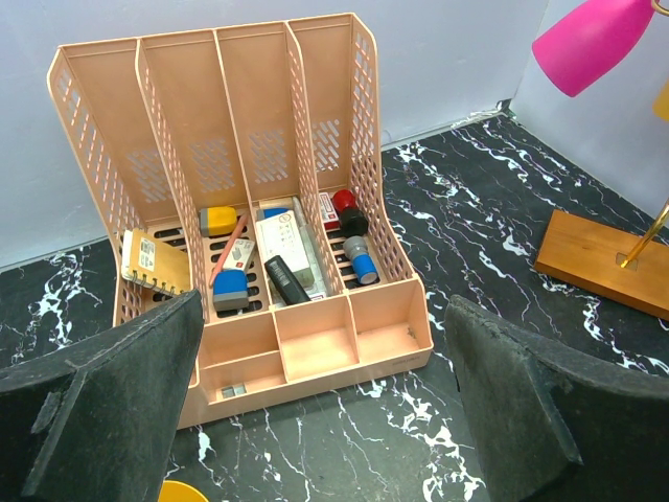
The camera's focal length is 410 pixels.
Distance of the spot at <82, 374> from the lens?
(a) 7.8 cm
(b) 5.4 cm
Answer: (a)
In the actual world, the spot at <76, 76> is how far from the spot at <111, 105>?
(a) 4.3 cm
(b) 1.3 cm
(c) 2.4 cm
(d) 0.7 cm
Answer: (a)
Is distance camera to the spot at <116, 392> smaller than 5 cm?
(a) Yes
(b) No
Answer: (b)
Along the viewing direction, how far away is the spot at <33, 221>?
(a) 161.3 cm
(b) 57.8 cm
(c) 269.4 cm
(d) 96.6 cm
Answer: (b)
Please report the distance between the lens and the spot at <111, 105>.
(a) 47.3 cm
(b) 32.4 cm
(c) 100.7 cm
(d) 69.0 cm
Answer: (a)
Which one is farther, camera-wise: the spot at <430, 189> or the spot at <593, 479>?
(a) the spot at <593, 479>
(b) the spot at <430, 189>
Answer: (b)
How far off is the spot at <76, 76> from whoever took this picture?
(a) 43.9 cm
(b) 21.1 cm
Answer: (a)
